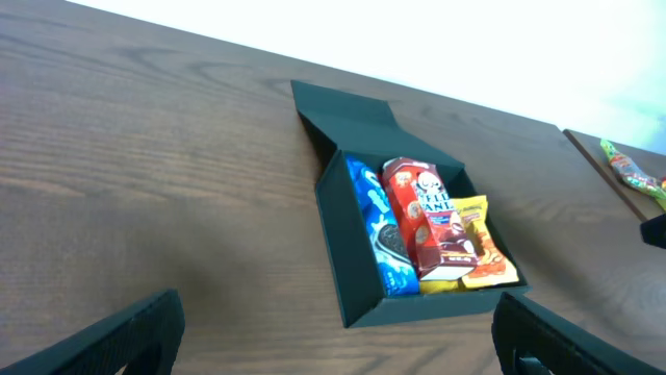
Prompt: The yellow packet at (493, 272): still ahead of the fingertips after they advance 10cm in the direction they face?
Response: Yes.

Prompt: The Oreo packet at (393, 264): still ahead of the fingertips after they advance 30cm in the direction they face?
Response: No.

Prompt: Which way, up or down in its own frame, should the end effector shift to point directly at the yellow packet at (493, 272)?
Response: Down.

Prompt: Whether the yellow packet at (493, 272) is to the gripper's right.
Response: Yes.

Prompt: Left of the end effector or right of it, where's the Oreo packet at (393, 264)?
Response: Right!

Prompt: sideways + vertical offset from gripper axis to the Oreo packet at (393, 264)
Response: Right 5.4cm, then down 12.6cm.

